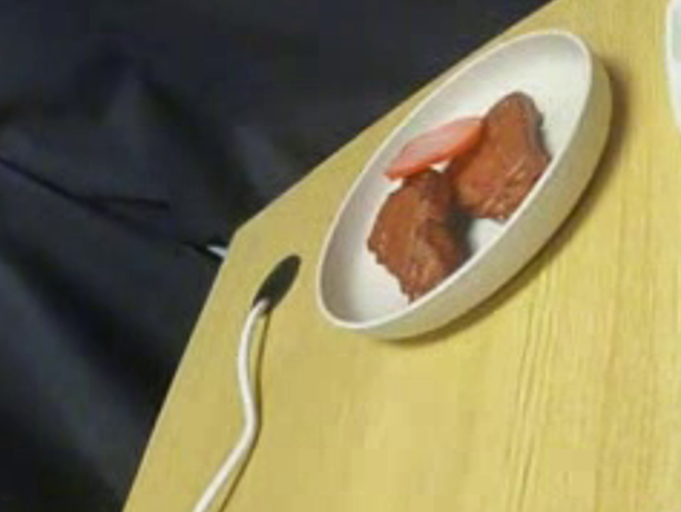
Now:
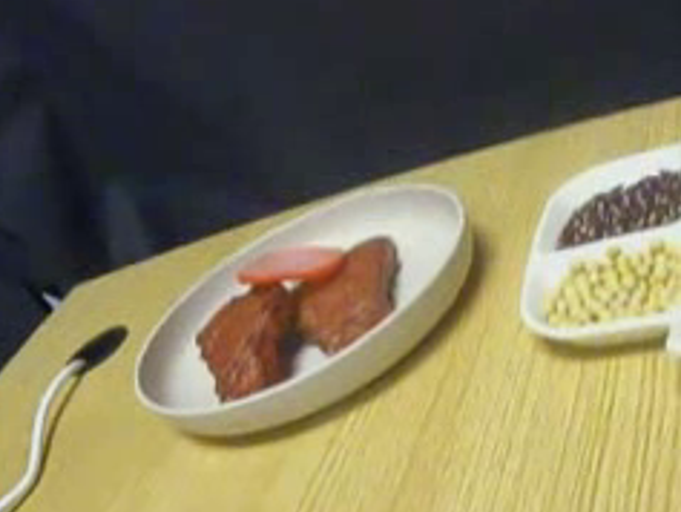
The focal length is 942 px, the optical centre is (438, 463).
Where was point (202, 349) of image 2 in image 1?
[376, 254]
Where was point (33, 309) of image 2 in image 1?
[203, 264]
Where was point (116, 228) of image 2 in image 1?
[255, 164]
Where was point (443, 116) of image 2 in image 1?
out of view
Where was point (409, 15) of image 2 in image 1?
out of view
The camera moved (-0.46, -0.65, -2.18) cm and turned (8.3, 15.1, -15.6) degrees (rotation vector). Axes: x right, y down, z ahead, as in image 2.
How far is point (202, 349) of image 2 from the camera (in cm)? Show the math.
Match in image 1: (376, 254)
Lens distortion: too large to triangulate
Estimated depth ≈ 52.0 cm
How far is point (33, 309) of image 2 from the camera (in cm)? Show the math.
Match in image 1: (203, 264)
Lens distortion: too large to triangulate
Estimated depth ≈ 105.1 cm
